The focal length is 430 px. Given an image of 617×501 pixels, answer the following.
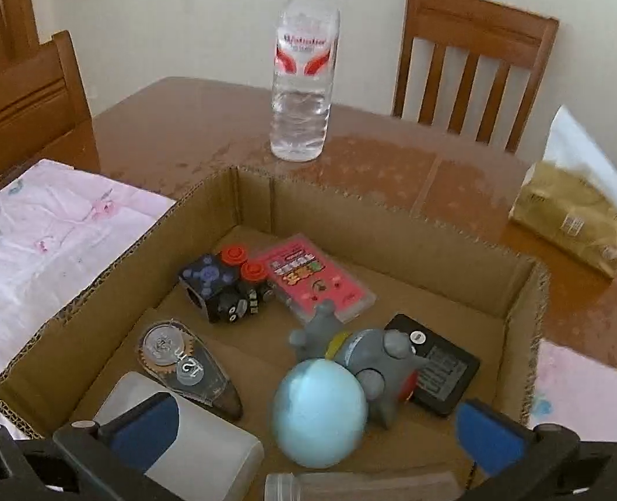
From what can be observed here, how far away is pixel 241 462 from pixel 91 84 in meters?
1.950

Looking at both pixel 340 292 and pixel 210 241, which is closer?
pixel 340 292

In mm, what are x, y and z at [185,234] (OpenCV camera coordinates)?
(-90, -13, 311)

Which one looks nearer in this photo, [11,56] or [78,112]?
[78,112]

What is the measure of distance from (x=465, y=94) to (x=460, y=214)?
0.770 metres

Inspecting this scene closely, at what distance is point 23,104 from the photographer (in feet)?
1.655

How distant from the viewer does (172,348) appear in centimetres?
25.7

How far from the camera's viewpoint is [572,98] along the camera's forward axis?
960 mm

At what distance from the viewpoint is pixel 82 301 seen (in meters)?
0.232

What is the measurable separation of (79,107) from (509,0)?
0.994 metres

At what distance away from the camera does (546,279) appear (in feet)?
0.841

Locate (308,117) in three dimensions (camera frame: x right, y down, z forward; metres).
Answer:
(-0.001, -0.140, 0.443)

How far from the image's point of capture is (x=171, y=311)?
299 mm

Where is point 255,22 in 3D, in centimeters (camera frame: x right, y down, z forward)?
(-16.7, -71.7, 121.8)

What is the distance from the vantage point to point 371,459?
0.223 m

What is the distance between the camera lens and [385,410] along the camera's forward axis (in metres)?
0.221

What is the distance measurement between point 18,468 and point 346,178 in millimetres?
426

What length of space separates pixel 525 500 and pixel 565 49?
1.186 m

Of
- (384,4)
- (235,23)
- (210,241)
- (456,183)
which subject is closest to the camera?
(210,241)

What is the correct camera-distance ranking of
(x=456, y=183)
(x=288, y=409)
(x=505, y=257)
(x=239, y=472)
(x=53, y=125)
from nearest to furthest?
1. (x=239, y=472)
2. (x=288, y=409)
3. (x=505, y=257)
4. (x=456, y=183)
5. (x=53, y=125)

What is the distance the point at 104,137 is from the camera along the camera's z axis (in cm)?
52.5

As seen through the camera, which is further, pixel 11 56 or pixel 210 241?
pixel 11 56
